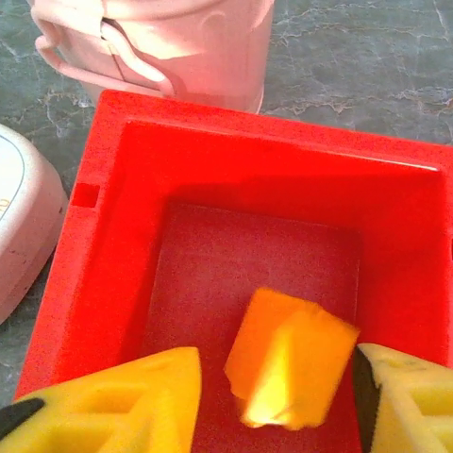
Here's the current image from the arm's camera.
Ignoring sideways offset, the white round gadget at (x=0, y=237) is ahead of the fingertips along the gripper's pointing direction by 0.049 metres.
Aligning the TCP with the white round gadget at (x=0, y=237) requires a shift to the left.
